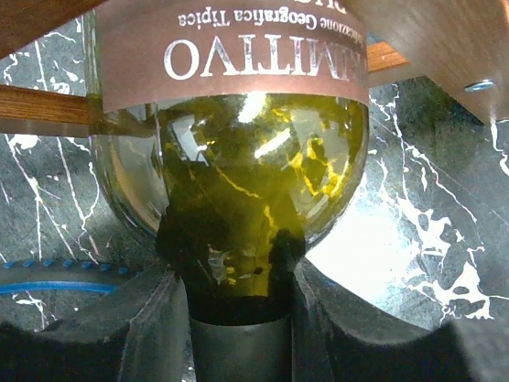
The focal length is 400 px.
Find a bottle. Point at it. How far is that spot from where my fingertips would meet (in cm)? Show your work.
Where the fingertips would meet: pixel (234, 250), depth ≈ 14.9 cm
Bottle: pixel (227, 92), depth ≈ 8.5 cm
Ahead = object depth − fingertip depth = 8.5 − 14.9 = -6.4 cm
Right of the fingertips ≈ -0.1 cm
Down from the fingertips ≈ -4.2 cm
Straight-line distance = √(ahead² + right² + down²) = √((-6.4)² + (-0.1)² + (-4.2)²) = 7.7 cm
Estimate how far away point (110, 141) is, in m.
0.10
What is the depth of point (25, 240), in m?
0.17
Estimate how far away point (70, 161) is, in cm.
17.8
